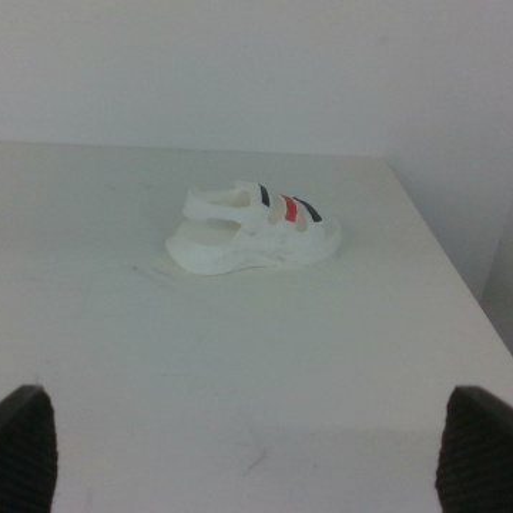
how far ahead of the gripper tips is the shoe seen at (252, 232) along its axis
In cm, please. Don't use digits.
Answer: Thirty-three centimetres.
